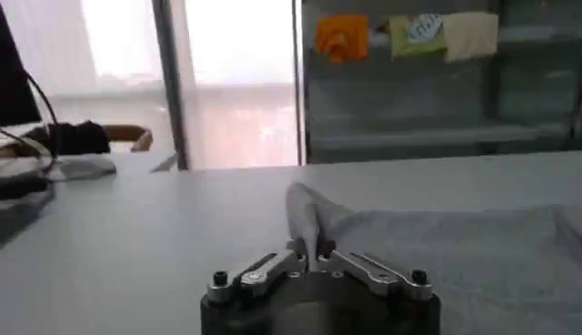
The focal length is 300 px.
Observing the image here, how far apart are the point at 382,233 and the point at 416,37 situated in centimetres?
94.5

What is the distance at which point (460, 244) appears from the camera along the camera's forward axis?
31.0cm

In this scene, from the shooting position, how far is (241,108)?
168.6 cm

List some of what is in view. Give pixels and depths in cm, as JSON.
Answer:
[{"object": "folded grey shirt", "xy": [473, 250], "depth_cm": 29.8}]

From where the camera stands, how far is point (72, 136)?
1.448 metres

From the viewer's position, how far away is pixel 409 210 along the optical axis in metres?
0.393

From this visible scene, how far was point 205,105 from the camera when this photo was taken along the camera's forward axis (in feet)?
5.564

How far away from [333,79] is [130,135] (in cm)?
109.4

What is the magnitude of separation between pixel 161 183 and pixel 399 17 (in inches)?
38.25

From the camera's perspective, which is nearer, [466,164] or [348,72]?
[466,164]

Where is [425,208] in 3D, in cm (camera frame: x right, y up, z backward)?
(17.8, -4.9, -39.9)

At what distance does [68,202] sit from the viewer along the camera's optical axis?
1.559 ft

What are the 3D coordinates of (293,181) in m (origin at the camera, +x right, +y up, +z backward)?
(0.002, -0.018, -0.525)

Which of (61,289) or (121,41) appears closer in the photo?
(61,289)

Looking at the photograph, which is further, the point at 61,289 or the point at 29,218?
the point at 29,218

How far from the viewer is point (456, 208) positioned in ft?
1.282

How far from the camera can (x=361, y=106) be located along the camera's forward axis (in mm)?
1480

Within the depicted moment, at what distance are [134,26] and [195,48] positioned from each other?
348 mm
